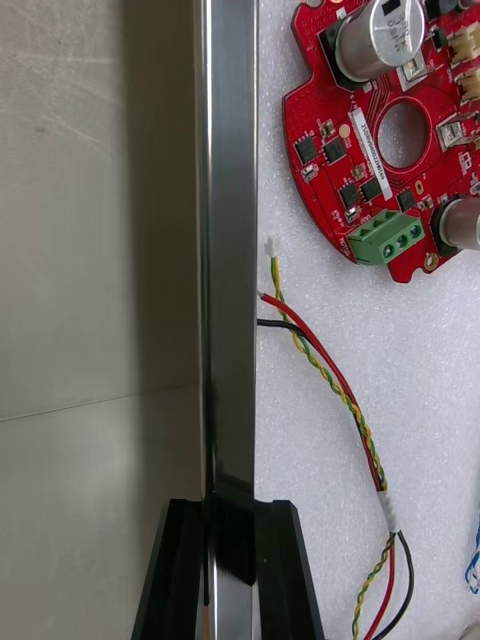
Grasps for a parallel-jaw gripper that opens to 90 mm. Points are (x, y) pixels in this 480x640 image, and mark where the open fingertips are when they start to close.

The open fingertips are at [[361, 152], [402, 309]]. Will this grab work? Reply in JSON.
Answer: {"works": true}

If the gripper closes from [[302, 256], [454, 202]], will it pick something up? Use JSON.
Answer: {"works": false, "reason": "blocked"}

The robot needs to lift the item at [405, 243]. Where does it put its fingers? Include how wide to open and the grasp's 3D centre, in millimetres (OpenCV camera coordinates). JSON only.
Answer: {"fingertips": [[369, 190], [396, 278]], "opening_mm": 34, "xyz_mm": [54, -30, 141]}

